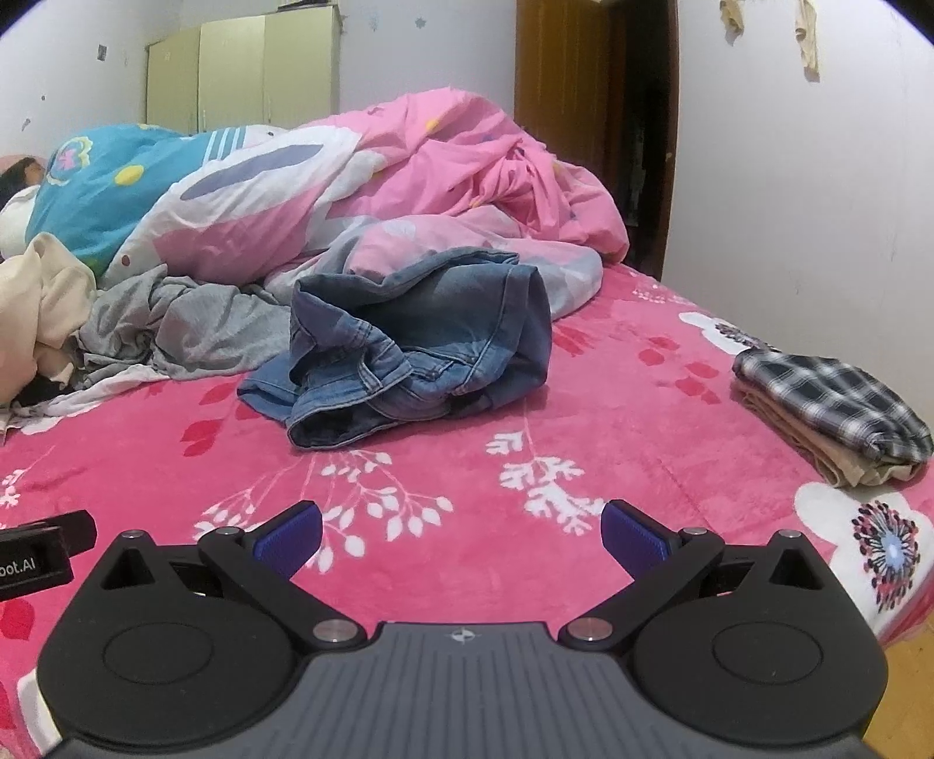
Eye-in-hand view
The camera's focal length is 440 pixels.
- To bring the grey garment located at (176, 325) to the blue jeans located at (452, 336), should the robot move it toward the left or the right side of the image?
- Right.
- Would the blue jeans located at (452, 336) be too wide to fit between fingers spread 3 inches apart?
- Yes.
